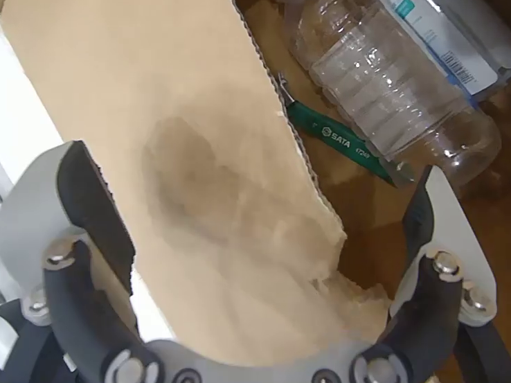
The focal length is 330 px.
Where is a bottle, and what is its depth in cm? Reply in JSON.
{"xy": [385, 81], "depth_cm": 18.7}
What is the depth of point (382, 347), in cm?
6.1
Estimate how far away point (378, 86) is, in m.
0.189
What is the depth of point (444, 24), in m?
0.181
